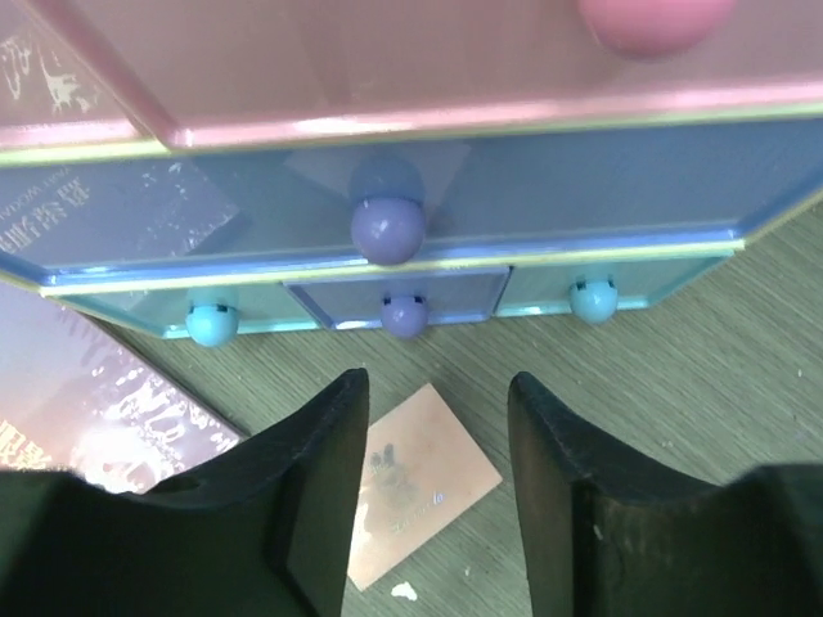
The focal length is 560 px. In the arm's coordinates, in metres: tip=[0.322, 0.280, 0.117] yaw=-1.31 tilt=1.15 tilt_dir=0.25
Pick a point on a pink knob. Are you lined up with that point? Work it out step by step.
Pink knob: pixel (651, 28)
Where the gripper would land if lowered straight down: (433, 417)
Gap right in the picture ~ 0.025 m
Gap up in the picture ~ 0.023 m
Picture right, in the arm's axes = (cos(yaw), sin(yaw)) = (cos(-1.31), sin(-1.31)) = (0.258, -0.966)
Picture up, in the arm's axes = (-sin(yaw), cos(yaw)) = (0.966, 0.258)
Move = gap right * picture right + gap up * picture up = 0.025 * (0.258, -0.966) + 0.023 * (0.966, 0.258) = (0.029, -0.018) m
New position = tip + move = (0.322, 0.280) + (0.029, -0.018) = (0.351, 0.262) m
Length of the move = sqrt(0.029**2 + (-0.018)**2) = 0.034 m
Lined up (within 0.02 m)? 0.034 >= 0.02, so no
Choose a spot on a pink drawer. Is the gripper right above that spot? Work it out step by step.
Pink drawer: pixel (230, 71)
Where the gripper would land if lowered straight down: (433, 417)
Gap right in the picture ~ -0.031 m
Gap up in the picture ~ 0.035 m
Picture right, in the arm's axes = (cos(yaw), sin(yaw)) = (cos(-1.31), sin(-1.31)) = (0.258, -0.966)
Picture up, in the arm's axes = (-sin(yaw), cos(yaw)) = (0.966, 0.258)
Move = gap right * picture right + gap up * picture up = -0.031 * (0.258, -0.966) + 0.035 * (0.966, 0.258) = (0.026, 0.039) m
New position = tip + move = (0.322, 0.280) + (0.026, 0.039) = (0.348, 0.319) m
Length of the move = sqrt(0.026**2 + 0.039**2) = 0.047 m
Lined up (within 0.02 m)? 0.047 >= 0.02, so no
